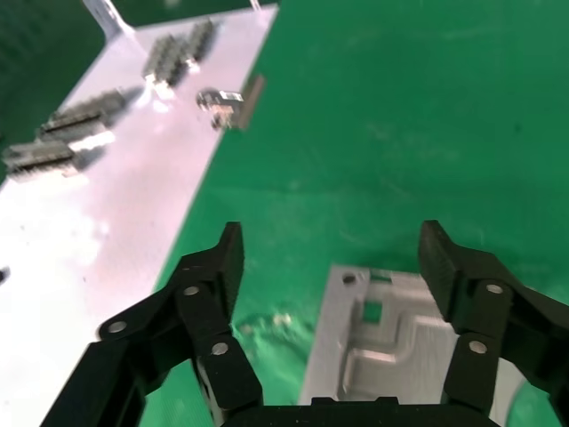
From the camera, how far is the spot at (365, 283)? Answer: roughly 25.6 cm
Which one is more in the foreground, the spot at (202, 204) or the spot at (193, 118)? Answer: the spot at (202, 204)
does the spot at (239, 394) sit further than 3 cm away from the lens Answer: yep
Of the spot at (151, 125) and the spot at (564, 157), which sits deeper in the scene? Answer: the spot at (151, 125)
What's the camera depth reading for the spot at (192, 320)? Answer: roughly 10.4 cm
